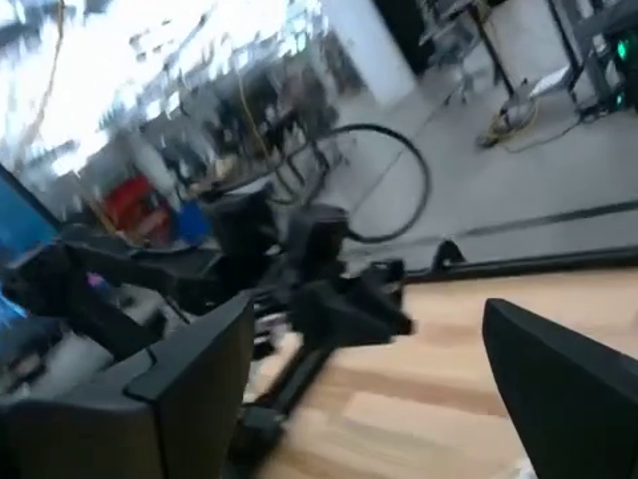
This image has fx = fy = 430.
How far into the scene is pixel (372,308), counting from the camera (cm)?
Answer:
36.7 centimetres
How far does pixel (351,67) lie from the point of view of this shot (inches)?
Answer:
212.0 inches
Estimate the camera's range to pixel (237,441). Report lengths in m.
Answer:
0.628 metres
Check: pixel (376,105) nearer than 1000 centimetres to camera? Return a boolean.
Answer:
true
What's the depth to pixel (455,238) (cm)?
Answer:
261.1 centimetres
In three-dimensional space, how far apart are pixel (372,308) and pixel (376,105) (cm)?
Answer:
558.0 centimetres
